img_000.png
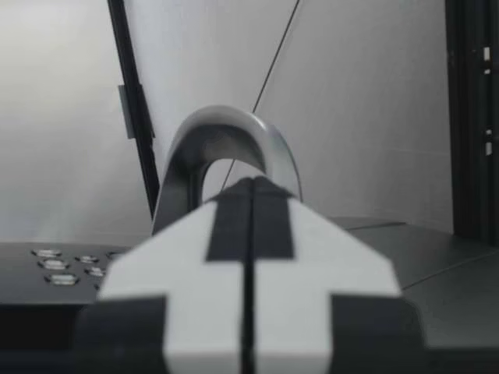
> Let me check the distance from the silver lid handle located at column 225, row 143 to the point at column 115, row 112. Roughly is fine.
60 centimeters
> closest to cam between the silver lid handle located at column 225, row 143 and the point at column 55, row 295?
The point at column 55, row 295
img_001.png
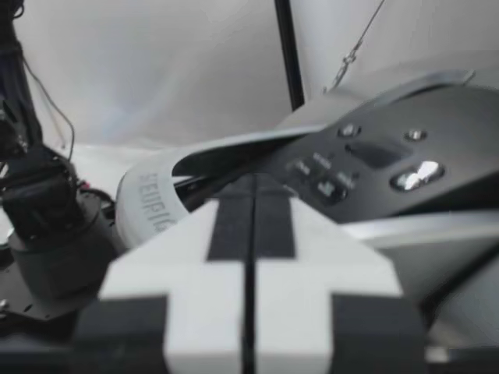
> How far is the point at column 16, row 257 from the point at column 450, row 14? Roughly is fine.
54 centimeters
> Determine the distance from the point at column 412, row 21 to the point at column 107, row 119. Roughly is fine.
60 centimeters
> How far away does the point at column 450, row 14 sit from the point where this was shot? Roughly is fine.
47 centimeters
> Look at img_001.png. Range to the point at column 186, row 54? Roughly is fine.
82 centimeters
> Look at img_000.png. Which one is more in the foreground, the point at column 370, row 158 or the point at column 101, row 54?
The point at column 370, row 158
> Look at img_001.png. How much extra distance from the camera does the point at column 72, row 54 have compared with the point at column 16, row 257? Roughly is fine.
30 centimeters
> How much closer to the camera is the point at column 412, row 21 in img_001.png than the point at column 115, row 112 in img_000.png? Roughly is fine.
25 centimeters
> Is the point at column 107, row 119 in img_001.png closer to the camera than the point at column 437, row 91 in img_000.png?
No
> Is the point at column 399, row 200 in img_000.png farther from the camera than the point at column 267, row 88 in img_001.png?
No
